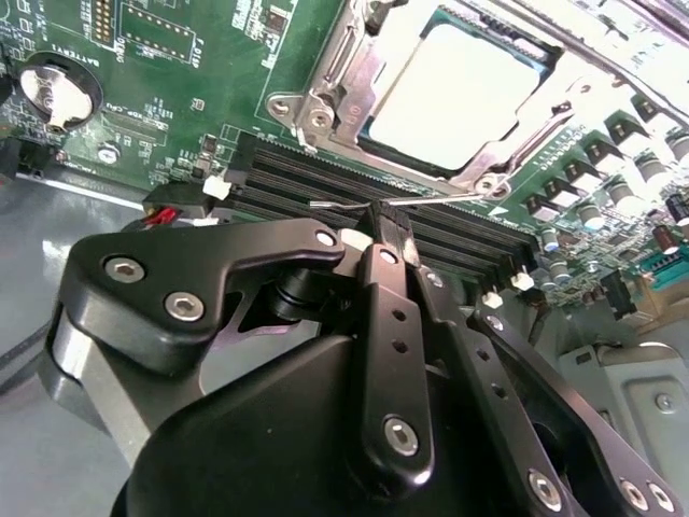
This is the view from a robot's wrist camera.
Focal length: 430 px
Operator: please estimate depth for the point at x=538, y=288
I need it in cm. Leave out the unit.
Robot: 22.2
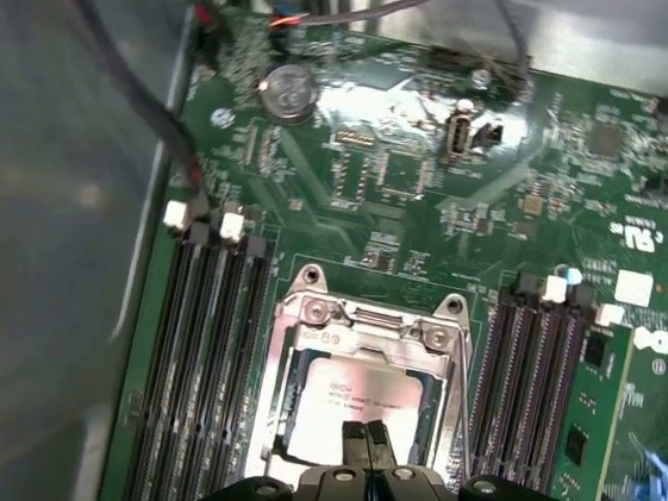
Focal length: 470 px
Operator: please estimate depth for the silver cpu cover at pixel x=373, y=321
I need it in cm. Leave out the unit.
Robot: 17.2
